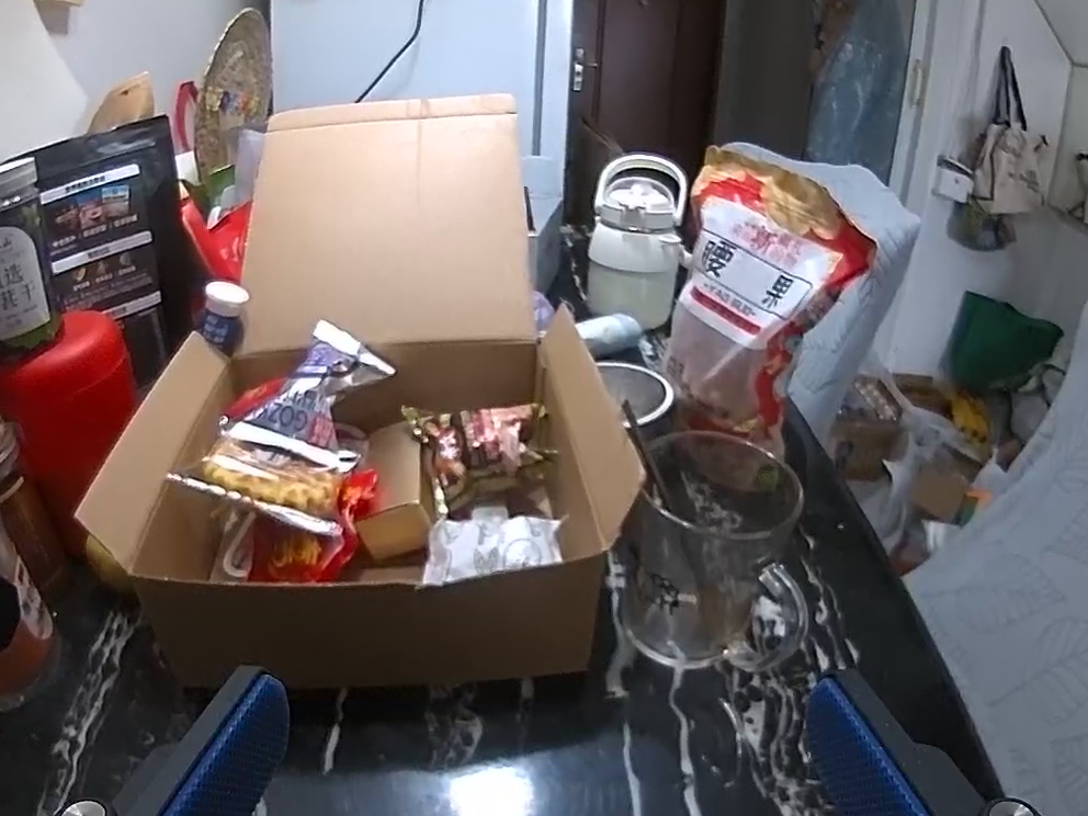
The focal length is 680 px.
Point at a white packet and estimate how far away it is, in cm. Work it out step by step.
Pixel: (490, 548)
Opposite edges: (427, 552), (558, 528)
Size in the image = sqrt((558 - 427)^2 + (552 - 528)^2) = 133 px
Real size ≈ 7.6 cm
Depth = focal length * real size / size in the image = 680 * 7.6 / 133 = 38.9 cm
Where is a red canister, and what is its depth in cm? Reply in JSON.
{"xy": [63, 399], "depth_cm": 33.6}
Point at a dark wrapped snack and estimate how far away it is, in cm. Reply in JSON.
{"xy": [478, 444], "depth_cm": 42.8}
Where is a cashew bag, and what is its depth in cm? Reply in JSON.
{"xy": [754, 290], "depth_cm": 44.4}
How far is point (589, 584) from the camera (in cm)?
32.1
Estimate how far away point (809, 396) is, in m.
0.699
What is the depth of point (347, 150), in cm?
51.5
